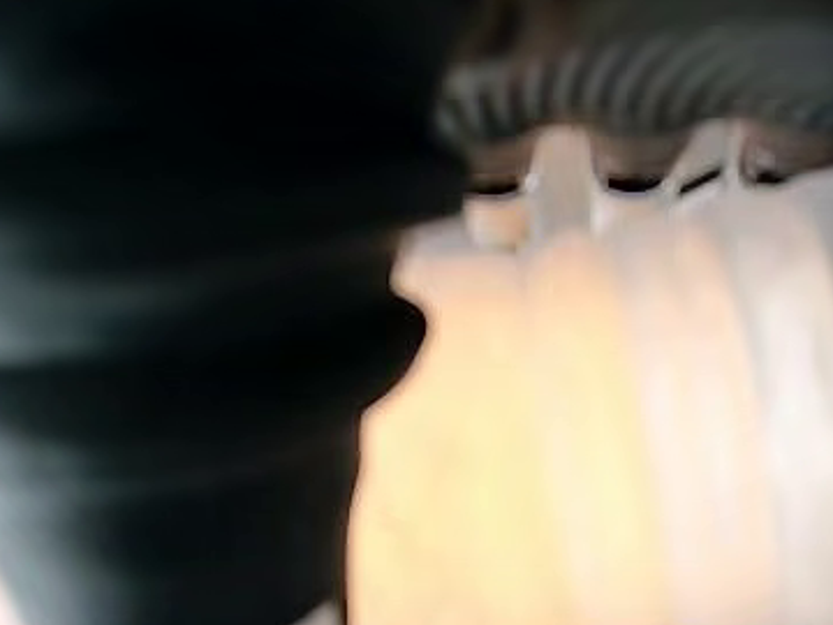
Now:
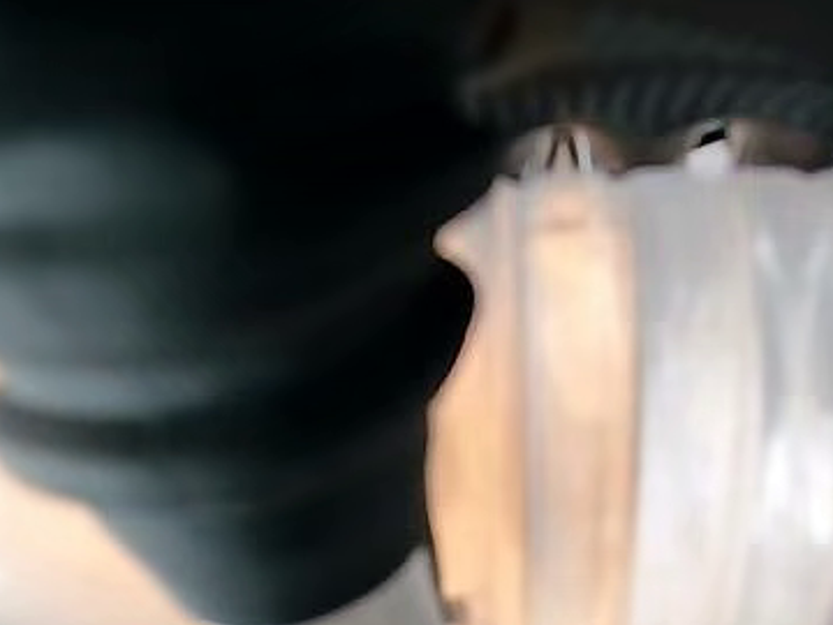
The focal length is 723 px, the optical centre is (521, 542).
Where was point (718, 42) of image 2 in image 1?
on the gripper
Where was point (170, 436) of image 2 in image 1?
on the gripper
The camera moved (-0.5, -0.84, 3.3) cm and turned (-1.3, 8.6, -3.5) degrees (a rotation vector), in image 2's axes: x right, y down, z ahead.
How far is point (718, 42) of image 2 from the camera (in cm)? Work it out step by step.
Same point in image 1: it moves with the camera, so can't triangulate
Depth ≈ 7.0 cm
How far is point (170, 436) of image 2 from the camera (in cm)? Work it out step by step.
Same point in image 1: it moves with the camera, so can't triangulate
Depth ≈ 6.3 cm
